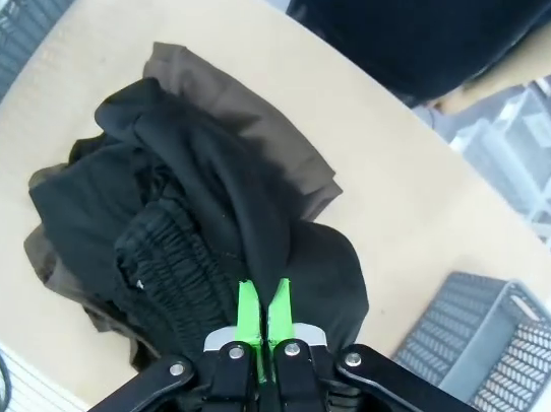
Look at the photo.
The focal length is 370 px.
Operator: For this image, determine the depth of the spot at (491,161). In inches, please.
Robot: 59.4 in
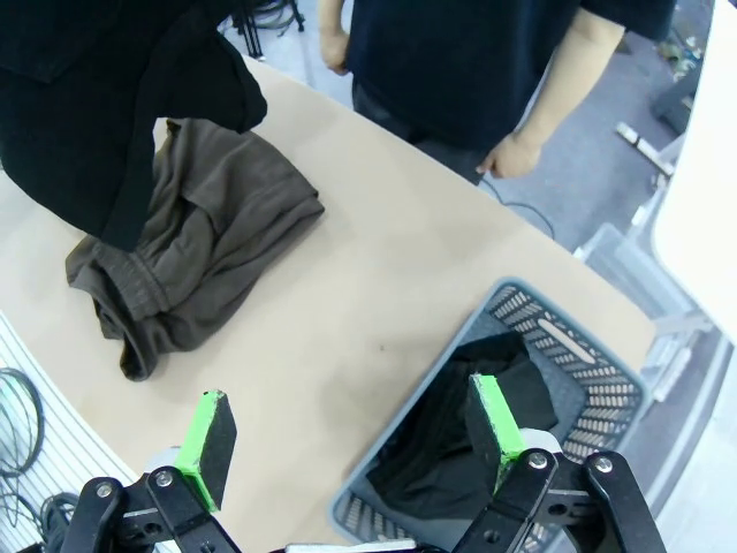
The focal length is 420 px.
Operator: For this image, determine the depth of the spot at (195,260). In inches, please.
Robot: 18.5 in
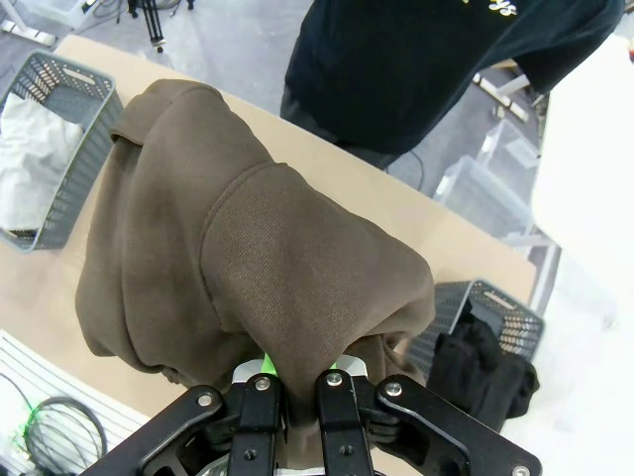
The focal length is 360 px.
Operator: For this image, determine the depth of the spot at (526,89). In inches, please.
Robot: 76.3 in
